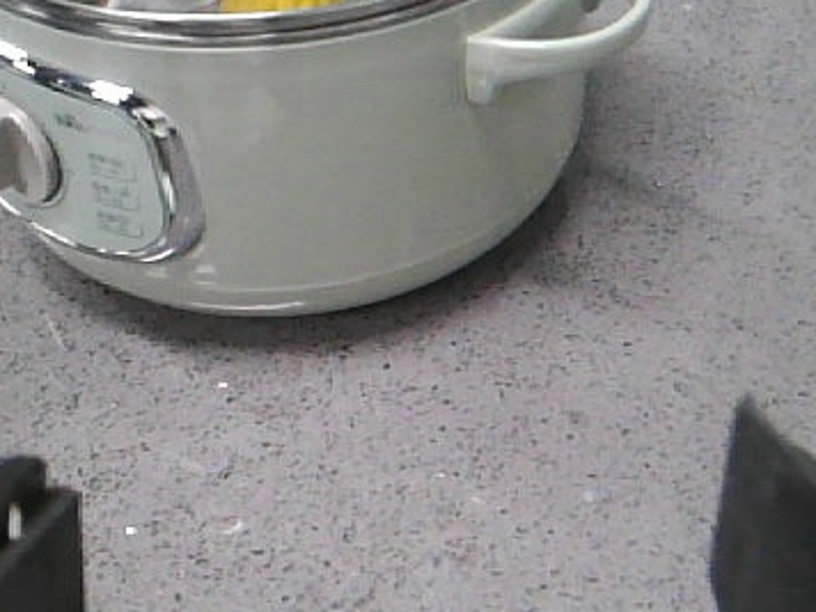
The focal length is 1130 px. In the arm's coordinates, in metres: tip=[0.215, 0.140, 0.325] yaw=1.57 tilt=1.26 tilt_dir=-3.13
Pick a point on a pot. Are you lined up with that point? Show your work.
Pot: pixel (308, 159)
Spot straight below the gripper: below the image
Gap right in the image ≈ -0.029 m
Gap up in the image ≈ 0.217 m
Image right, in the arm's axes = (cos(yaw), sin(yaw)) = (cos(1.57), sin(1.57)) = (0.001, 1.000)
Image up, in the arm's axes = (-sin(yaw), cos(yaw)) = (-1.000, 0.001)
Move = gap right · image right + gap up · image up = -0.029 · (0.001, 1.000) + 0.217 · (-1.000, 0.001) = (-0.217, -0.029) m
New position = tip + move = (0.215, 0.140) + (-0.217, -0.029) = (-0.002, 0.111) m
Length of the move = √((-0.217)² + (-0.029)²) = 0.219 m
Lined up (within 0.02 m)? 0.219 ≥ 0.02, so no
